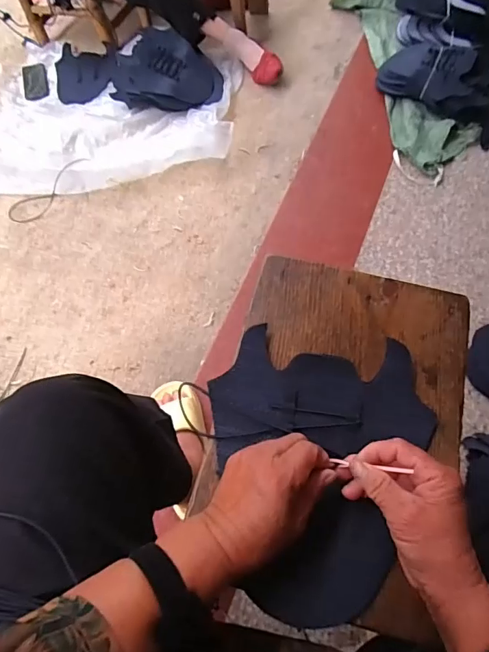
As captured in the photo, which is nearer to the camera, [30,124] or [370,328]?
[370,328]

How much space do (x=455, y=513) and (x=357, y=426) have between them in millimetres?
117

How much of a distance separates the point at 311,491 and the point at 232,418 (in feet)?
0.356

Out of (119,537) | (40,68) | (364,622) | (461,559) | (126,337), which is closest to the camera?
(461,559)

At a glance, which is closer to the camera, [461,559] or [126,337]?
[461,559]

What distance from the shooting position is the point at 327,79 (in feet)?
4.227

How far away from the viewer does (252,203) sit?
1101 mm

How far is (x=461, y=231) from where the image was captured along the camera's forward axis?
41.05 inches

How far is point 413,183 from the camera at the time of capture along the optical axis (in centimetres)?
110.3

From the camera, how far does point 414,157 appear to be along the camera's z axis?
1.113 meters

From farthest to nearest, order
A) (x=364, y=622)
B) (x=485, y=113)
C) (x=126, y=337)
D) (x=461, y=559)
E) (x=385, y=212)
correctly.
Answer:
(x=485, y=113) → (x=385, y=212) → (x=126, y=337) → (x=364, y=622) → (x=461, y=559)

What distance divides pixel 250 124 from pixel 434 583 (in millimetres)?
1210

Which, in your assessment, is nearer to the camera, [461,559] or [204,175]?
[461,559]

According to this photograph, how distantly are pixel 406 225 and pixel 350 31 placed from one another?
0.756 meters

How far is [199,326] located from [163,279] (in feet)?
0.535

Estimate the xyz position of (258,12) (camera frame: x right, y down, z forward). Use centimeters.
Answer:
(4.8, -106.8, 151.9)

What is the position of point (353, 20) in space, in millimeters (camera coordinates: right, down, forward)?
(344, -962, 1401)

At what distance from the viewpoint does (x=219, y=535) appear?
338 millimetres

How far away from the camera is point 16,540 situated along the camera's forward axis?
35.6 centimetres

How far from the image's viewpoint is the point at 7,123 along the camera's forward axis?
128.2 centimetres

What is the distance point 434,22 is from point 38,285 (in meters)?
1.311

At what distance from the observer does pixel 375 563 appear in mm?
375

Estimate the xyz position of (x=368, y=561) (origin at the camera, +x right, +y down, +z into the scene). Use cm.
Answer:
(10.5, 19.9, 37.7)
